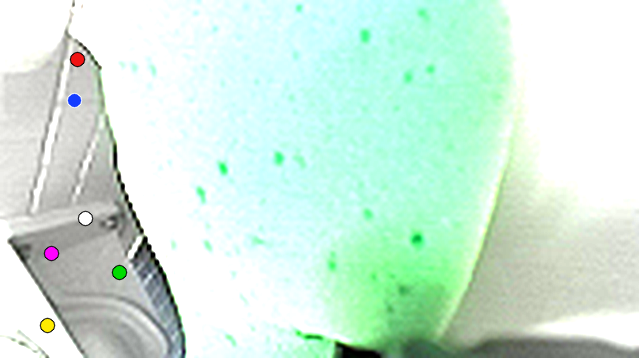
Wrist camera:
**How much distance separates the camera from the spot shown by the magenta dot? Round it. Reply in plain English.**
Seen from the camera, the spot shown by the magenta dot lies at a depth of 77 cm.

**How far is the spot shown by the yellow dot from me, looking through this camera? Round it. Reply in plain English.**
The spot shown by the yellow dot lies at roughly 61 cm from the camera.

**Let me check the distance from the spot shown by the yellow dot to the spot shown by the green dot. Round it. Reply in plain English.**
The spot shown by the green dot lies at a distance from the spot shown by the yellow dot of about 27 cm.

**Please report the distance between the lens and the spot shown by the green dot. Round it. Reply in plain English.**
In camera coordinates, the spot shown by the green dot has a depth of 87 cm.

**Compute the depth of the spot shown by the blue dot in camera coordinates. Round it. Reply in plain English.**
The distance from the camera to the spot shown by the blue dot is 53 cm.

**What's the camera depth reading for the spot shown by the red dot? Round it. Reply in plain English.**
The spot shown by the red dot is at a depth of 49 cm.

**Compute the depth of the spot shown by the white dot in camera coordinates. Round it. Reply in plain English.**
From where the picture was taken, the spot shown by the white dot is about 77 cm away.

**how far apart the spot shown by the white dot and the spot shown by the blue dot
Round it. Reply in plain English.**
The spot shown by the blue dot lies at a distance from the spot shown by the white dot of about 35 cm.

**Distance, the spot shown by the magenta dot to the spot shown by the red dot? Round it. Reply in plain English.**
Taking depth into account, the spot shown by the magenta dot and the spot shown by the red dot are 52 cm apart.

